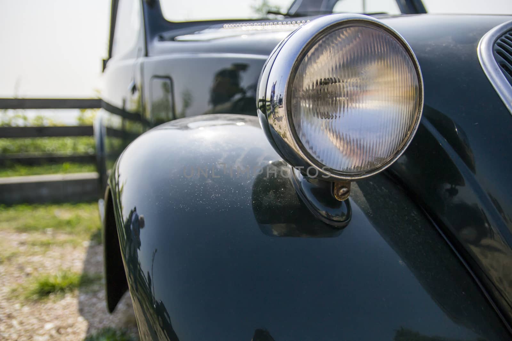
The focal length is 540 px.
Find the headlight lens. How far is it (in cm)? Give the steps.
Pixel: (342, 97)
Edges: (282, 155), (400, 37)
Apparent size = sqrt((400 - 282)^2 + (155 - 37)^2) = 167 px
True size ≈ 18.0 cm
Distance from the camera = focal length * true size / apparent size = 540 * 18.0 / 167 = 58.2 cm
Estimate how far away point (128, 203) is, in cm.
65.7
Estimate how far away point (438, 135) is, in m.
0.70
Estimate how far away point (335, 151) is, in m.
0.58
